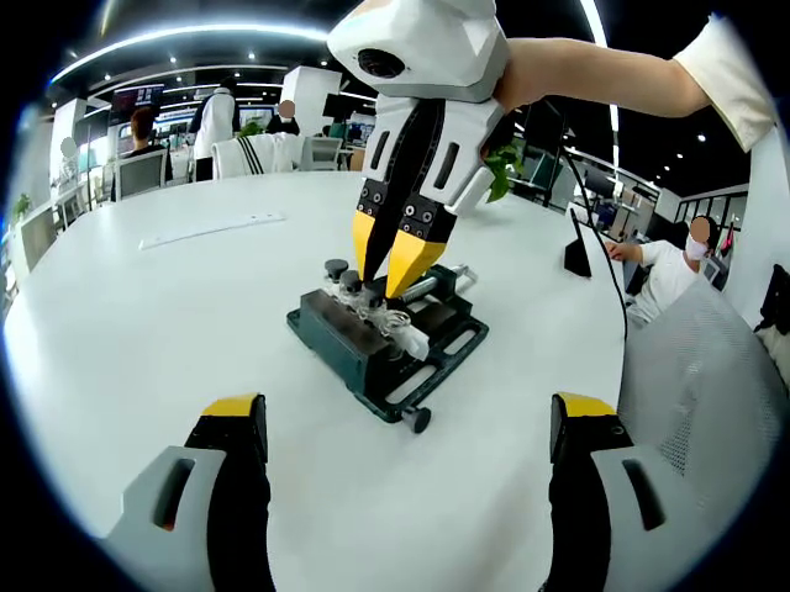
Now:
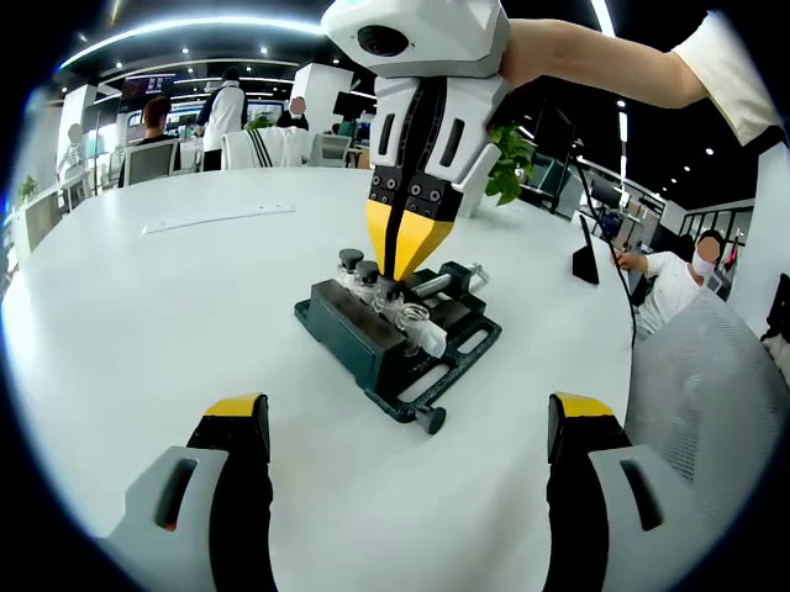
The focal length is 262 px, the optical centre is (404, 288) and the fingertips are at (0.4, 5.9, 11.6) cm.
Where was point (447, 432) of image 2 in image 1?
[434, 432]
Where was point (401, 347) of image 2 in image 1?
[386, 351]
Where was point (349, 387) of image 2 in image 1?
[340, 391]
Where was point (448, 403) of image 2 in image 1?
[434, 404]
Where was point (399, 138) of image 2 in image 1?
[390, 156]
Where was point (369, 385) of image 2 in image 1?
[358, 388]
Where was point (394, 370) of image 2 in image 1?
[380, 374]
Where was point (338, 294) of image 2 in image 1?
[325, 303]
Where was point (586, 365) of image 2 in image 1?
[577, 360]
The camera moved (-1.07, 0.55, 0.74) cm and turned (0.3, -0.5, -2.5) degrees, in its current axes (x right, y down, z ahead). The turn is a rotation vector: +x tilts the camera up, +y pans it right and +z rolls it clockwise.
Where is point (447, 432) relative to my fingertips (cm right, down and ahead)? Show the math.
Same point in image 1: (434, 432)
Lens distortion: too large to triangulate
Depth by eye ≈ 14.5 cm
Right of the camera ≈ 2.7 cm
Down from the camera ≈ 9.0 cm
Offset = (right, down, depth) - fingertips = (2.7, 9.0, 14.5) - (0.4, 5.9, 11.6) = (2.3, 3.1, 2.9) cm
Between the fingers? no
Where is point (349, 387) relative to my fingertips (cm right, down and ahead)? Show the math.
Same point in image 1: (340, 391)
Lens distortion: too large to triangulate
Depth by eye ≈ 16.2 cm
Right of the camera ≈ -3.6 cm
Down from the camera ≈ 6.6 cm
Offset = (right, down, depth) - fingertips = (-3.6, 6.6, 16.2) - (0.4, 5.9, 11.6) = (-4.0, 0.7, 4.6) cm
Between the fingers? no
